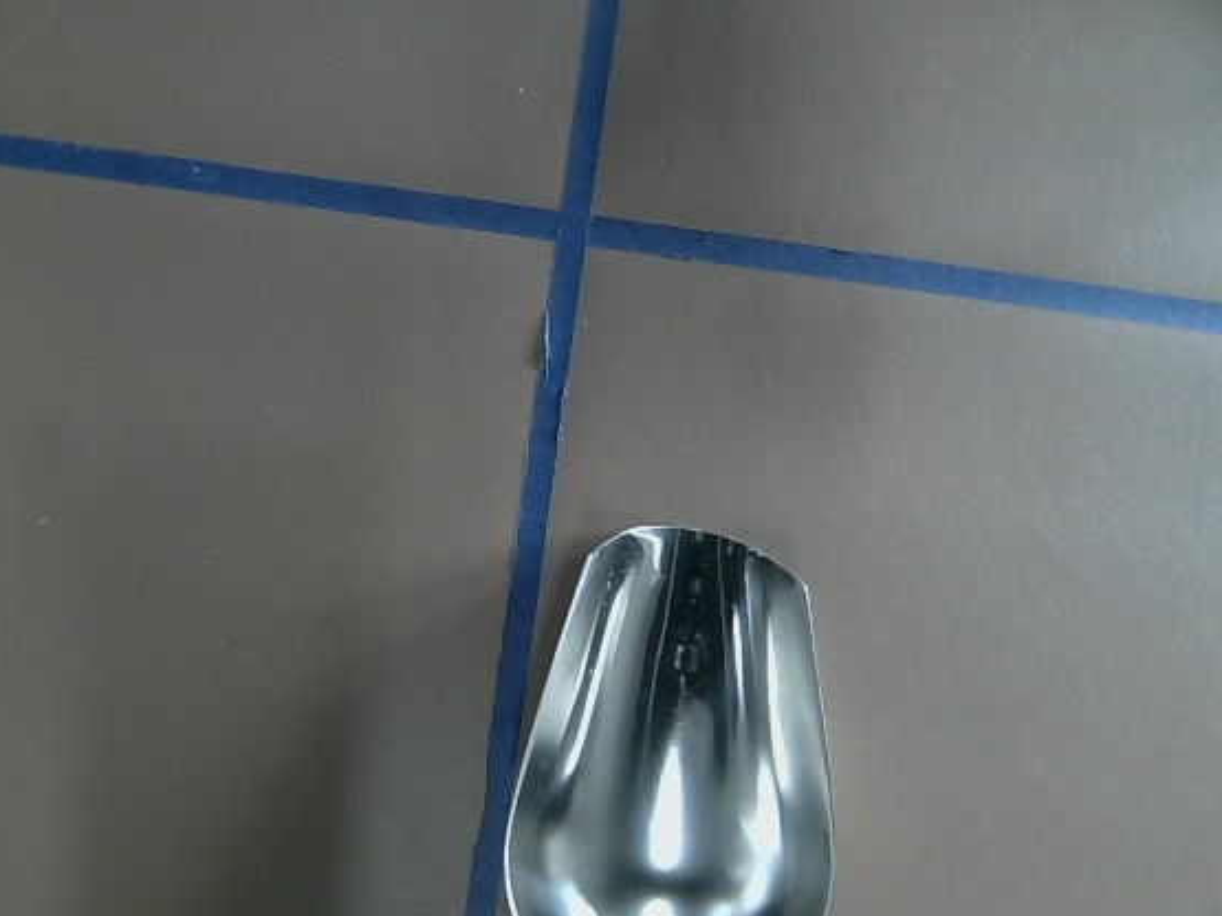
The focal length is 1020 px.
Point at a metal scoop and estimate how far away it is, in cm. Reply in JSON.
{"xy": [677, 771], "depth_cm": 31.5}
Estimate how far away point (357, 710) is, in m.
0.334
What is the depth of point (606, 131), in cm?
33.1
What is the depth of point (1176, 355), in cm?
33.8
